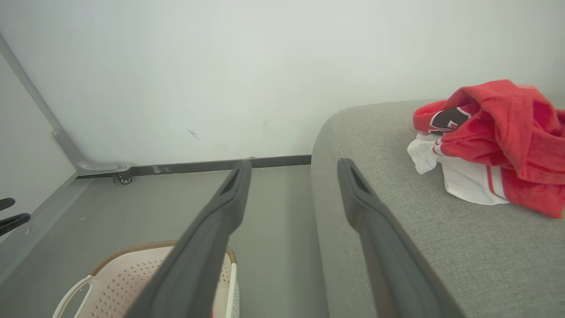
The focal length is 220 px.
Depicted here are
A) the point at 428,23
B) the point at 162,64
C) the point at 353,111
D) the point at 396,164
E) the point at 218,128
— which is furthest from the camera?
the point at 218,128

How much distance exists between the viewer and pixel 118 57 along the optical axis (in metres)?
0.633

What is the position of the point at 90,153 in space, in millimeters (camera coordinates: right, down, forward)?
(-747, -19, 839)

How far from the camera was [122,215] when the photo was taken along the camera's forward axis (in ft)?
2.412

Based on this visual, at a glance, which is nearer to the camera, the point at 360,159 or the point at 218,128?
the point at 360,159

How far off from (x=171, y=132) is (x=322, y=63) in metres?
0.566

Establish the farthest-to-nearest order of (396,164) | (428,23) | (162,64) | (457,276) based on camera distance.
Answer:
(162,64), (428,23), (396,164), (457,276)

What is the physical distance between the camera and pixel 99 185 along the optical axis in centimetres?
86.6

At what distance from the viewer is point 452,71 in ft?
2.103

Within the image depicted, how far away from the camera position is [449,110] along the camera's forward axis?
0.225m

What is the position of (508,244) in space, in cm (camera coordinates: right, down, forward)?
(20.2, 7.7, 18.5)

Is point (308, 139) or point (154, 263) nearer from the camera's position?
point (154, 263)

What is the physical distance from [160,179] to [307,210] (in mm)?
595

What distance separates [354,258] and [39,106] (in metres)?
1.040

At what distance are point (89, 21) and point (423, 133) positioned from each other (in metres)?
0.847

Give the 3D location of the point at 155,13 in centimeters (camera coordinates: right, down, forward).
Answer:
(-33.2, -38.4, 56.5)

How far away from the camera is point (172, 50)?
0.622 meters

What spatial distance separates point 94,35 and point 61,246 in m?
0.643

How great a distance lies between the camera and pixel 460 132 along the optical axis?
0.618 feet

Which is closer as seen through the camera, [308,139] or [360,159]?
[360,159]

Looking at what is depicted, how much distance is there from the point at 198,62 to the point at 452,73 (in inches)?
29.94

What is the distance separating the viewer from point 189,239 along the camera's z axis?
0.068m

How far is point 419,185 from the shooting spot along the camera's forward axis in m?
0.256
